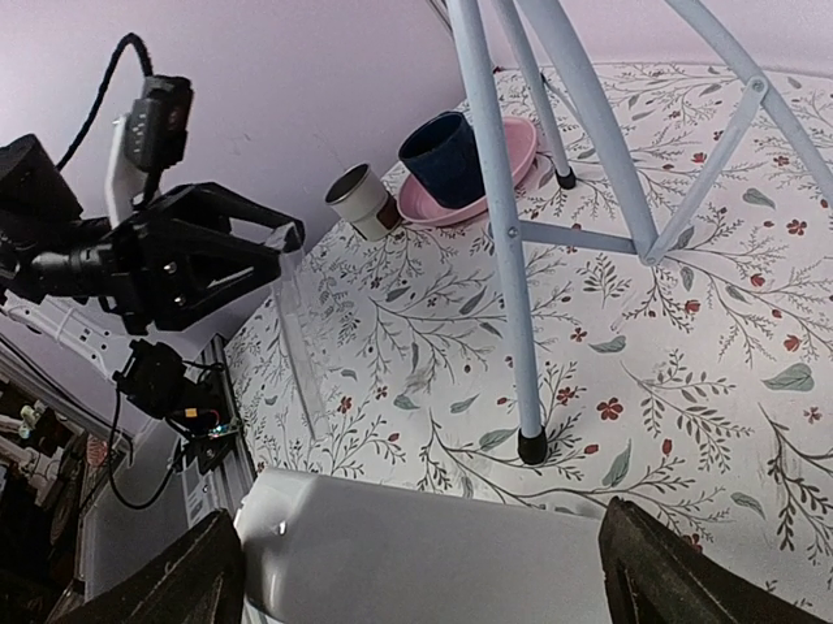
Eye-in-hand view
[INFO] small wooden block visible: 0
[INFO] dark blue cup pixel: (445, 159)
